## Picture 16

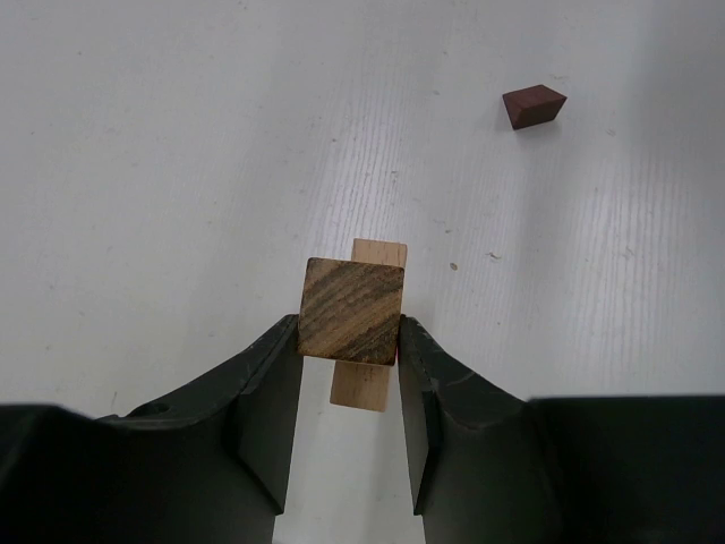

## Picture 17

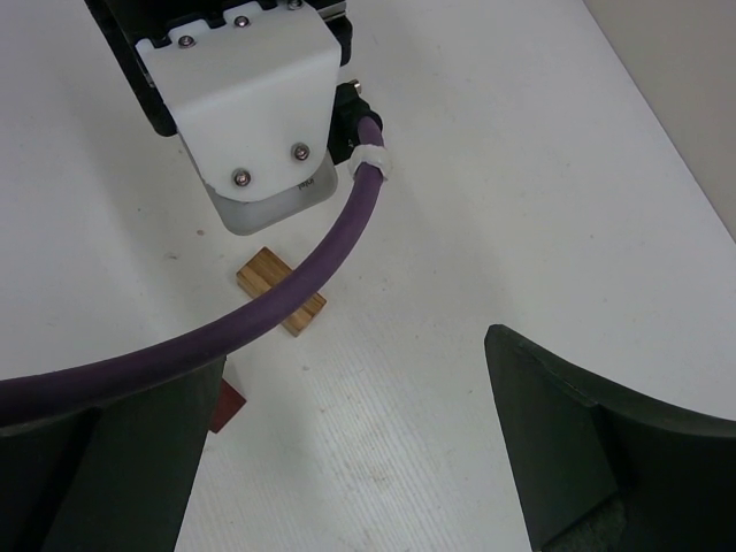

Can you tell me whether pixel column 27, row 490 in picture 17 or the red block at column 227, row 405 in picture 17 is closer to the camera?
pixel column 27, row 490 in picture 17

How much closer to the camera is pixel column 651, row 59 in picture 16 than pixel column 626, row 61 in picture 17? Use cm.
18.8

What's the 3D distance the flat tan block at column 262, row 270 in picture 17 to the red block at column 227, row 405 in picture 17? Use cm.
9.5

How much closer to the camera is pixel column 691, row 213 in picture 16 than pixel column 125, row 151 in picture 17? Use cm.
5.7

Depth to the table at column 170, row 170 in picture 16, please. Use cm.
33.1

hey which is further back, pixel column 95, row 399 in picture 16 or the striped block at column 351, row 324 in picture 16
pixel column 95, row 399 in picture 16

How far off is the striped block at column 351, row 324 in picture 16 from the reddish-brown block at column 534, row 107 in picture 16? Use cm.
23.3

